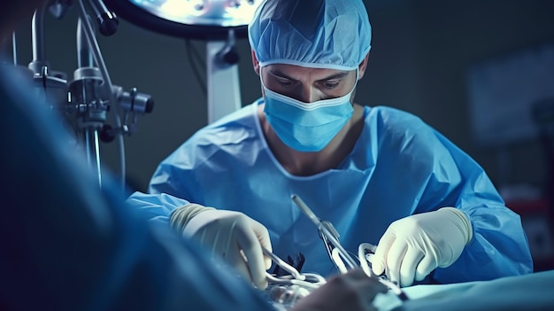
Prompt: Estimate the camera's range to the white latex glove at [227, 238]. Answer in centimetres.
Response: About 125.6 centimetres.

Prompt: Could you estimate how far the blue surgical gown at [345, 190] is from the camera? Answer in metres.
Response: About 1.521 metres.

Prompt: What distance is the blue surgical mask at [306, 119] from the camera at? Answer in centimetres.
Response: About 149.6 centimetres.

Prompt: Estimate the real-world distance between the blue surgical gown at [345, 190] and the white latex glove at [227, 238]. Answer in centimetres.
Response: About 32.9 centimetres.

